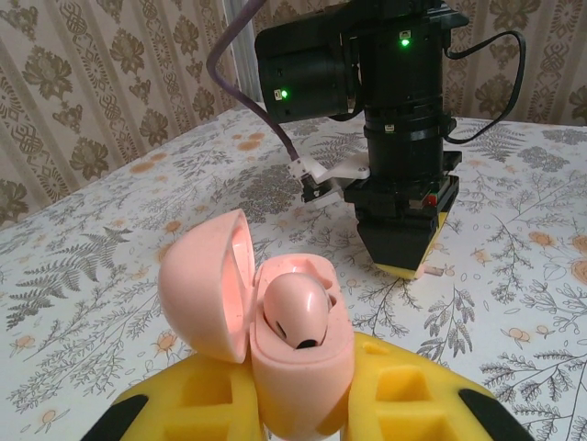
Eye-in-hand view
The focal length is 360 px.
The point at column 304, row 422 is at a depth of 0.065 m.
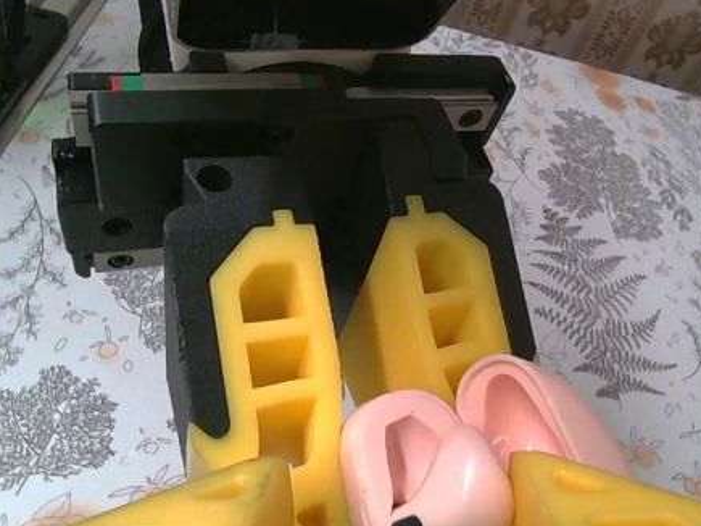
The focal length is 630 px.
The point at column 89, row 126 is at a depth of 0.119 m.
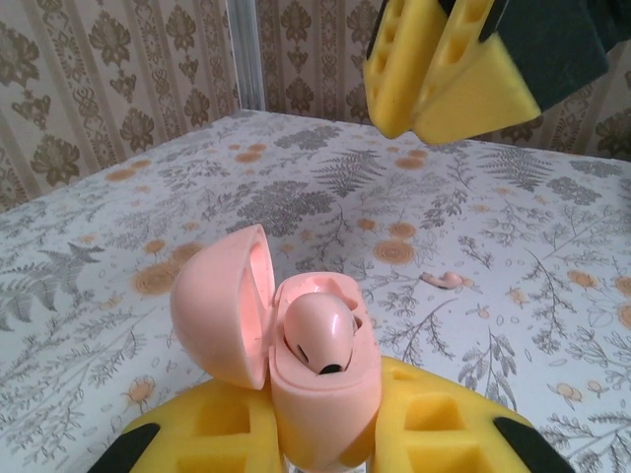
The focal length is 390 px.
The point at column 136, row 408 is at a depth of 0.241 m.
